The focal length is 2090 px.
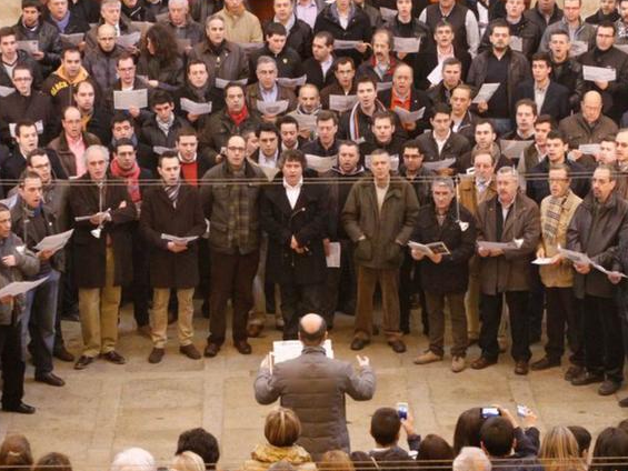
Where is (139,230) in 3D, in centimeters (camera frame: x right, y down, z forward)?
(-142, -4, 1704)

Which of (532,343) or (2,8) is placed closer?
(532,343)

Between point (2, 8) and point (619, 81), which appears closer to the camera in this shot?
point (619, 81)

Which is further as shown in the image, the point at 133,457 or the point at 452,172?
the point at 452,172

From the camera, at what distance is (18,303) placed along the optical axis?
1563 centimetres

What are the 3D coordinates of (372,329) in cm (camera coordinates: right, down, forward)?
(50, 79, 1772)

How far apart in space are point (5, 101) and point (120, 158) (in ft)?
6.45

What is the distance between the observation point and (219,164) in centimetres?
1707

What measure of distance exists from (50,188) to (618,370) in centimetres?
472

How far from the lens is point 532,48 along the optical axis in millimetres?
19930

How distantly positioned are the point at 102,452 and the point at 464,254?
338 centimetres

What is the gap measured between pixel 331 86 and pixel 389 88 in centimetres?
55

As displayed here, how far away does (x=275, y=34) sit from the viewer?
19.3m

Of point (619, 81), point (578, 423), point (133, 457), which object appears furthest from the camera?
point (619, 81)

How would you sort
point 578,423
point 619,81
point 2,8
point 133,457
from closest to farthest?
1. point 133,457
2. point 578,423
3. point 619,81
4. point 2,8

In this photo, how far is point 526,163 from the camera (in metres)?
17.6

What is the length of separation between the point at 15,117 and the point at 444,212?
4.13 m

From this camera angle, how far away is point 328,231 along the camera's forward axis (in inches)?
676

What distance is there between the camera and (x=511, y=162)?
1748 centimetres

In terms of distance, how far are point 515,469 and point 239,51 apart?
8.49m

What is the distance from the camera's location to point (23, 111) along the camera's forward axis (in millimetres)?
18404

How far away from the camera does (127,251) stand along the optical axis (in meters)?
17.0

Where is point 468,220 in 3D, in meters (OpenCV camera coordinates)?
(1.22, -0.12, 16.60)
